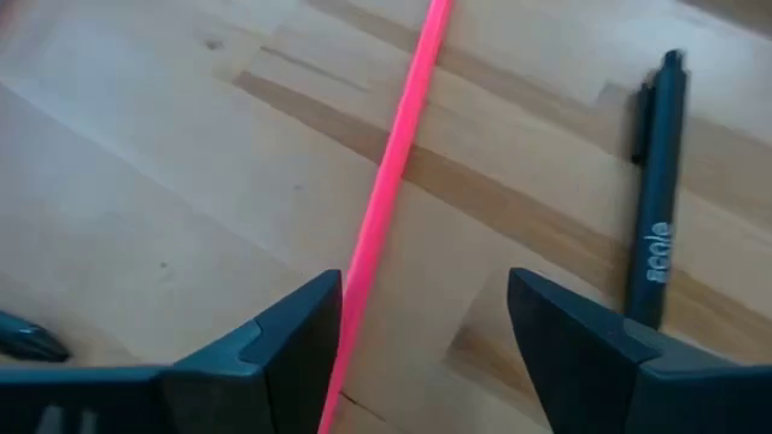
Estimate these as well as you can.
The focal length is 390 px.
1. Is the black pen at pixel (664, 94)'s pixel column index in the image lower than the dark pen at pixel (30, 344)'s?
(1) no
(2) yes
(1)
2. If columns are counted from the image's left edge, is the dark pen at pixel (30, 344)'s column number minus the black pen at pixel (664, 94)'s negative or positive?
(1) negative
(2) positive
(1)
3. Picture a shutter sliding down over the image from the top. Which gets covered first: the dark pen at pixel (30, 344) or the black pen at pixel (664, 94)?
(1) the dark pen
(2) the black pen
(2)
